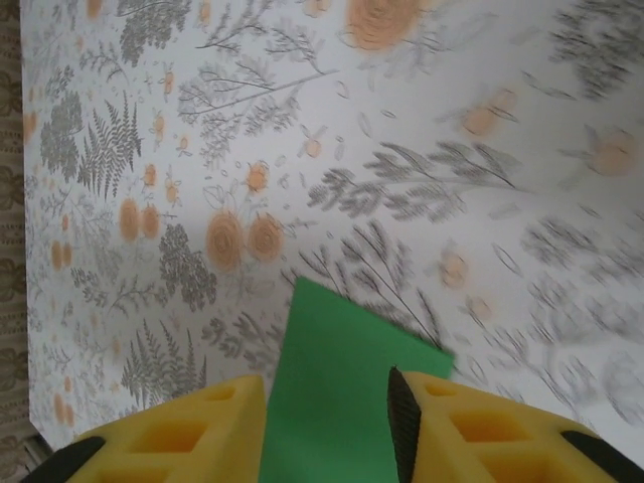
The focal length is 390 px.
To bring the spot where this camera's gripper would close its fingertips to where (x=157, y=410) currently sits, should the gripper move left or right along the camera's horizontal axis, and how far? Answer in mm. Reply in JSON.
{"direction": "left", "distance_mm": 32}

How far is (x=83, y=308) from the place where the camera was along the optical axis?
448 mm

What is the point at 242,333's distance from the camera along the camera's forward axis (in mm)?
261

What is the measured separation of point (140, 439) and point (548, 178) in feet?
0.49

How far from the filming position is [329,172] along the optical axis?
0.21 m

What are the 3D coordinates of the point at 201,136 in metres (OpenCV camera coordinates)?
(-0.089, -0.076, 0.284)

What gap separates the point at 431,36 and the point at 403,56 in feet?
0.05

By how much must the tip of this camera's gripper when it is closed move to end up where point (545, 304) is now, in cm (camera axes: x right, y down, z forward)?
(8.1, -1.2, 5.2)

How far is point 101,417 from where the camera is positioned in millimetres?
425

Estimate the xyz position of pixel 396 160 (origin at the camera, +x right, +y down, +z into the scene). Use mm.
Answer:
(34, -38, 183)

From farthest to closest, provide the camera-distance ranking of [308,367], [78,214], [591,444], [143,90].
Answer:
[78,214], [143,90], [308,367], [591,444]

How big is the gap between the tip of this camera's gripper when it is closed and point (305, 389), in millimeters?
142

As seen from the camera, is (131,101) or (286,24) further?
(131,101)

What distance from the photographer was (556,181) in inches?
5.58

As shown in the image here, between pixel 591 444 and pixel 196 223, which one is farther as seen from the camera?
pixel 196 223

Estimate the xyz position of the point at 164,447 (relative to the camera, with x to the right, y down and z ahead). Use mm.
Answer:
(-29, 38, 71)

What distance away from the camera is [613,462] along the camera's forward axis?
0.06 m

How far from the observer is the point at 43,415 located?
56.2 centimetres

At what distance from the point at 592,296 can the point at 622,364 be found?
0.079 feet

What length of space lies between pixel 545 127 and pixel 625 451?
115 mm

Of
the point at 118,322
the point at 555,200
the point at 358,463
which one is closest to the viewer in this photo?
the point at 555,200

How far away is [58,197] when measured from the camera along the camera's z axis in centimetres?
49.0

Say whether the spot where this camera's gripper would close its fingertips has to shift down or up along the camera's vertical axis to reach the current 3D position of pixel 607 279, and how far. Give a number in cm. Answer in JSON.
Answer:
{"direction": "up", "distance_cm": 2.3}

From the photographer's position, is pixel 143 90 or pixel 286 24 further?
pixel 143 90

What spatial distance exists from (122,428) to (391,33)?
0.609 feet

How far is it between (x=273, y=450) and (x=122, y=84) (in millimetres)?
342

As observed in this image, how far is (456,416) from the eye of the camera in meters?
0.07
